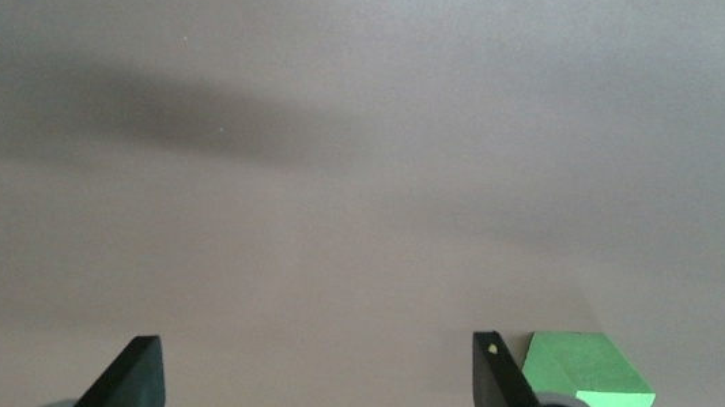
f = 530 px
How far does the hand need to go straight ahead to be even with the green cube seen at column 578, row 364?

7.5 in

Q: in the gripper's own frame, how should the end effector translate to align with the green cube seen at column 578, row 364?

right 6.7 in, down 4.5 in

